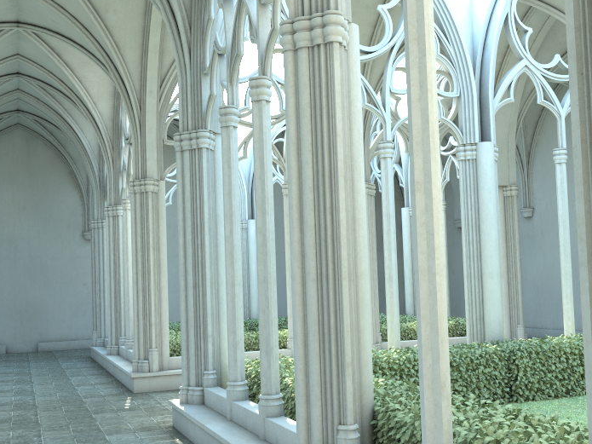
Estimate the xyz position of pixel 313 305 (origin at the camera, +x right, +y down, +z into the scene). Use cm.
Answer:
(14, 67, 600)

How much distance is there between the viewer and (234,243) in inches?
352

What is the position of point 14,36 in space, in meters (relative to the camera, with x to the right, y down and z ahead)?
(-6.37, -4.20, 17.45)

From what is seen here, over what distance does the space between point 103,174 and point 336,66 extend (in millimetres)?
17307

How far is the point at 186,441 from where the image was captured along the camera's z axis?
947cm

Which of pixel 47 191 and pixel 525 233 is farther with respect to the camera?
pixel 47 191

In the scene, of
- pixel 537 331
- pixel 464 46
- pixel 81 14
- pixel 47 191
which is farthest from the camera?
pixel 47 191

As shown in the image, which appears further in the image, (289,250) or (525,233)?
(525,233)

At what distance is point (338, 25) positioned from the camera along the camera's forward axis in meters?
6.07

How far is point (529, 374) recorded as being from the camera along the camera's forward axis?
10.9 meters

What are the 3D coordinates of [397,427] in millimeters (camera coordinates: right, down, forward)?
(773, 1565, 5691)

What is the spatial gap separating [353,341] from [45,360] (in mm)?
18102

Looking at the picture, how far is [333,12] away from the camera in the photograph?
605 cm

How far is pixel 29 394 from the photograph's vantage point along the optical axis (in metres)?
14.7

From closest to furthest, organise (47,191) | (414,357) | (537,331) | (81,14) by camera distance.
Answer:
(414,357)
(81,14)
(537,331)
(47,191)

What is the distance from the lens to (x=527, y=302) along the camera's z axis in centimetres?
2366

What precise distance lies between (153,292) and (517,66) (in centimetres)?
778

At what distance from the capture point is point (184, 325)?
34.0 ft

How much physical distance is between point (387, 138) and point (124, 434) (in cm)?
573

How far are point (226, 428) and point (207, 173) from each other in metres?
3.62

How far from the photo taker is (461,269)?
27.3 metres

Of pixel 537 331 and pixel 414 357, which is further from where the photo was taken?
pixel 537 331

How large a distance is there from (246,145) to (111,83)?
4.74 metres
